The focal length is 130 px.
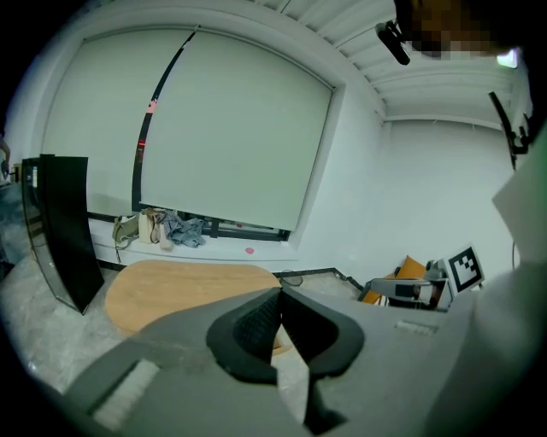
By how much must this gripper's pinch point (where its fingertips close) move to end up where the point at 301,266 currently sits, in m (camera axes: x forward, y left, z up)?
(1.474, -0.328, -0.550)

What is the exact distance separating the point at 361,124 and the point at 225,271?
2128mm

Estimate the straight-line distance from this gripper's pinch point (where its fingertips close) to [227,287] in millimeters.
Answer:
693

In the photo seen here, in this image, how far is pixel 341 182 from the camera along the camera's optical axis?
4.442 feet

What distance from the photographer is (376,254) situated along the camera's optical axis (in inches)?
58.21

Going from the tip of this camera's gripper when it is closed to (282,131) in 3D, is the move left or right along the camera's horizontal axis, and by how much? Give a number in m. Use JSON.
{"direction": "right", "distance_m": 0.062}

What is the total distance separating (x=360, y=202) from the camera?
5.211 ft

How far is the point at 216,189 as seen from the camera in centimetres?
110.1

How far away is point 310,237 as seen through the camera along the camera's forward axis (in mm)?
1461

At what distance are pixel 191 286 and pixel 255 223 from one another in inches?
33.92

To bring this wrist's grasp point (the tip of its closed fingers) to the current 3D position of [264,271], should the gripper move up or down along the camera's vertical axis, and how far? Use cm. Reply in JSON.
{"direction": "down", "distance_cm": 32.2}

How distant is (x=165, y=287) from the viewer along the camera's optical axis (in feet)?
1.61

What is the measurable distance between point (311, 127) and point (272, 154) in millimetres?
543

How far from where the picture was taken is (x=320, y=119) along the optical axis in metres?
1.16

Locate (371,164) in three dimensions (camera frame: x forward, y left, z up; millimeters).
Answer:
(1455, -1331, 776)

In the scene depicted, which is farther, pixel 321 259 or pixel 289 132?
pixel 321 259

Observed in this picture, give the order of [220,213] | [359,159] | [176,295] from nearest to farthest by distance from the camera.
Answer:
1. [176,295]
2. [220,213]
3. [359,159]

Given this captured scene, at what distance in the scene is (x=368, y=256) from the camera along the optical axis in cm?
156.8

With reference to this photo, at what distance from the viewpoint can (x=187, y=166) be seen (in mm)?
947

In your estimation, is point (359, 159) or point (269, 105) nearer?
point (269, 105)

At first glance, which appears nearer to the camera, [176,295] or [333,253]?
[176,295]

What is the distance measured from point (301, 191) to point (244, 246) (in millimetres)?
852

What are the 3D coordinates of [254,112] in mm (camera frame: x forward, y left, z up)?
(952, 189, 978)

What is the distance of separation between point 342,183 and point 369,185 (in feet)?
1.99

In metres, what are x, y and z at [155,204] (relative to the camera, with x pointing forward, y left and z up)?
(0.947, 1.119, 0.148)

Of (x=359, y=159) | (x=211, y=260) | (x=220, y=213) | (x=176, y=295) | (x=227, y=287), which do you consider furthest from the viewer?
(x=359, y=159)

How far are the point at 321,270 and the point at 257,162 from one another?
1.67 metres
